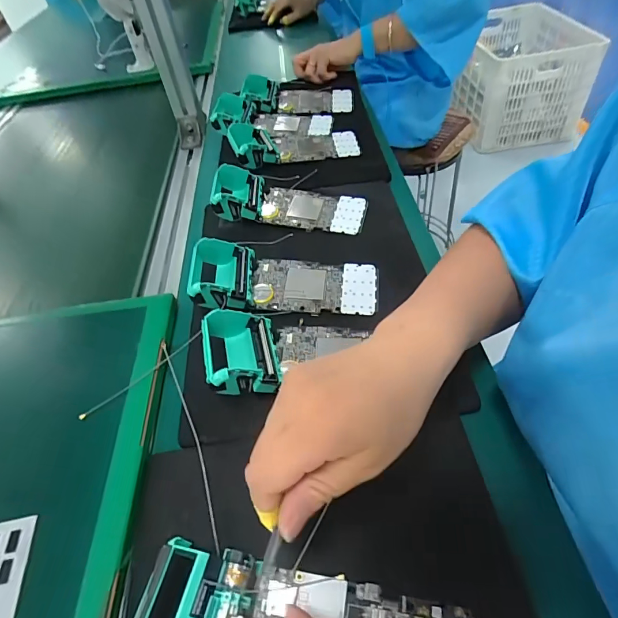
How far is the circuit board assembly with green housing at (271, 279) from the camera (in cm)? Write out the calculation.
Edges: (189, 271), (377, 294)
Actual size: about 19.2 cm
Apparent size = sqrt((377 - 189)^2 + (294 - 271)^2) = 189 px
Focal length: about 400 px
Distance from the camera = focal length * actual size / apparent size = 400 * 19.2 / 189 = 40.6 cm
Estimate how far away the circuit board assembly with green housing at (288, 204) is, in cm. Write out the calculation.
Edges: (212, 187), (362, 225)
Actual size: about 19.5 cm
Apparent size = sqrt((362 - 212)^2 + (225 - 187)^2) = 155 px
Distance from the camera = focal length * actual size / apparent size = 400 * 19.5 / 155 = 50.3 cm
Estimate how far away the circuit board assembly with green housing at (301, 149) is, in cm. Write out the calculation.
Edges: (229, 144), (360, 154)
Actual size: about 19.7 cm
Apparent size = sqrt((360 - 229)^2 + (154 - 144)^2) = 131 px
Distance from the camera = focal length * actual size / apparent size = 400 * 19.7 / 131 = 60.2 cm
